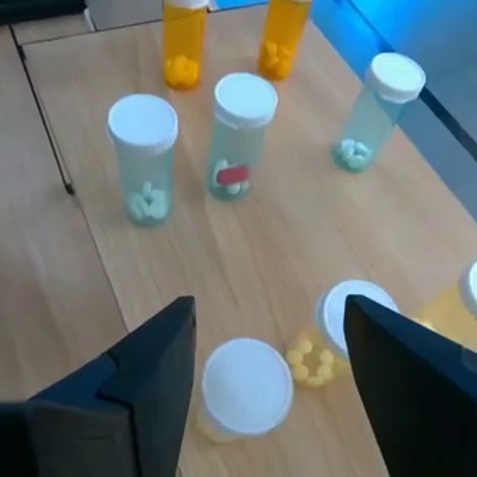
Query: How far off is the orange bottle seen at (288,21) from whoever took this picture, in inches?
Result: 9.6 inches
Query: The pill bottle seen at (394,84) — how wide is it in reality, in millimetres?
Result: 23 millimetres
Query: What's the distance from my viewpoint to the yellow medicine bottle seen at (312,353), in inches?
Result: 7.3 inches
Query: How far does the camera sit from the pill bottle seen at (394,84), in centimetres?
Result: 19.7 centimetres
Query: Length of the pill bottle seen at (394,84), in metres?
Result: 0.065 metres
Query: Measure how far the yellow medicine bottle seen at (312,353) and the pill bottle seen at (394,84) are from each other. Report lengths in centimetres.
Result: 12.8 centimetres
